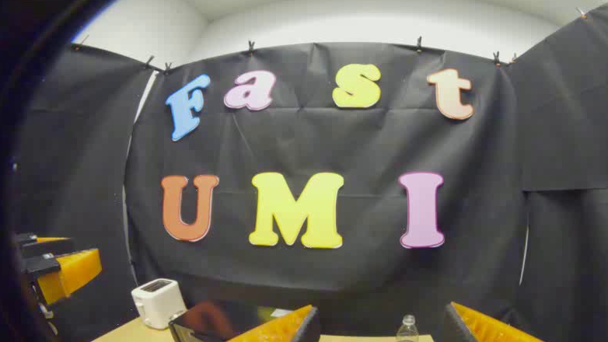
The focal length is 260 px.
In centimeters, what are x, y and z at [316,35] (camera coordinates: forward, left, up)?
(117.3, -0.6, 83.3)

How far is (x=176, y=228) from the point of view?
3.380ft

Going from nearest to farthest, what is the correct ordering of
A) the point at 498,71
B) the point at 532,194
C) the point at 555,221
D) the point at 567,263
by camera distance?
the point at 567,263 → the point at 555,221 → the point at 532,194 → the point at 498,71

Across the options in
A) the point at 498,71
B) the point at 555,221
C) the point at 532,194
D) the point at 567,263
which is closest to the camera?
the point at 567,263

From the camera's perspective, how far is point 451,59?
95.7 centimetres

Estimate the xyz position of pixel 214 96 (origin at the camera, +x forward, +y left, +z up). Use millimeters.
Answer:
(1149, 461, 424)

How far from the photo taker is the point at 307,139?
1.002 metres

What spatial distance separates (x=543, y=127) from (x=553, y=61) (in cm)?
33.5

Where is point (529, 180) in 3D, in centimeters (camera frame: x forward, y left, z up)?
(67.1, -83.8, -0.2)

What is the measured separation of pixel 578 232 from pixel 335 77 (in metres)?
1.157

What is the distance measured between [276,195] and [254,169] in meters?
0.153

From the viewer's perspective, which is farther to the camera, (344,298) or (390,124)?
(390,124)

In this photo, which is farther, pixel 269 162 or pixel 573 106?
pixel 269 162

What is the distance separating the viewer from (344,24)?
3.834 feet

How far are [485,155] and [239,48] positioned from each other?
1.384m

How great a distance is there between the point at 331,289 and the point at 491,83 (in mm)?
1228

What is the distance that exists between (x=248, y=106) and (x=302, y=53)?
38.3 cm

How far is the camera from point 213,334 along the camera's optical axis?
46.6 centimetres

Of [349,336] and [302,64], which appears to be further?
[302,64]

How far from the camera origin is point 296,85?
42.20 inches

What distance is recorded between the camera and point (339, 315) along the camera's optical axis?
78.4 cm

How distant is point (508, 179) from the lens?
0.740m

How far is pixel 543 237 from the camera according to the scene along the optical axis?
1.778 feet
